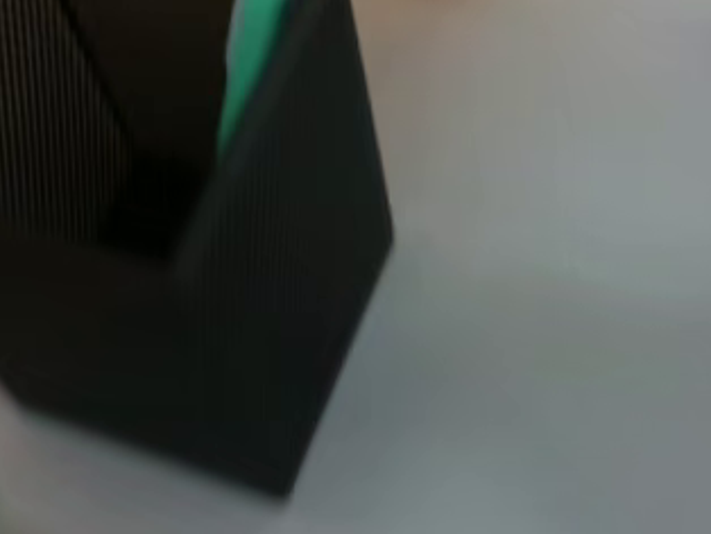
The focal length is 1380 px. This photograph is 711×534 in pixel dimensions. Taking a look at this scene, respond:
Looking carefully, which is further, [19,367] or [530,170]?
[530,170]

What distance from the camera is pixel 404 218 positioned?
34.7 cm

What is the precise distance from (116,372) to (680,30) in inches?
7.14

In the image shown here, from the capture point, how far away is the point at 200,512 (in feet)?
1.042

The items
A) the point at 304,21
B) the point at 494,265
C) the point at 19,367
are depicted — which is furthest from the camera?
the point at 494,265

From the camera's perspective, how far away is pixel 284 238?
258 millimetres

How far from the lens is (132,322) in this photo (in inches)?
9.59

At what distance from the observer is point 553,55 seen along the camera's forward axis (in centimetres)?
36.6

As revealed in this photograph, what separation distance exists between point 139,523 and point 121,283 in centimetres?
10.6

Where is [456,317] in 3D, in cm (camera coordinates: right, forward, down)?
(2.4, 33.3, 1.2)

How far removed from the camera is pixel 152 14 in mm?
296

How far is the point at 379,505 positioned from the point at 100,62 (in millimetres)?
121

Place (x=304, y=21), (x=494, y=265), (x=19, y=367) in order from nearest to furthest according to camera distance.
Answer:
1. (x=304, y=21)
2. (x=19, y=367)
3. (x=494, y=265)

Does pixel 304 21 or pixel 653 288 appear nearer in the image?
pixel 304 21

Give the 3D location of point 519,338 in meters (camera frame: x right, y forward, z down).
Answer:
(0.039, 0.328, 0.017)

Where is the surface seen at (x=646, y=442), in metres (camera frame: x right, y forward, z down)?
(0.066, 0.313, 0.040)

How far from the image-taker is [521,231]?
34.2 cm

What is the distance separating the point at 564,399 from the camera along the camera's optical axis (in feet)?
1.049

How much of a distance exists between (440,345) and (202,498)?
0.218 feet

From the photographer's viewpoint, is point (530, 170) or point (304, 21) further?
point (530, 170)

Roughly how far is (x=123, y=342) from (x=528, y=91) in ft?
0.493

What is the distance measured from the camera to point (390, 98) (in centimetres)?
36.5
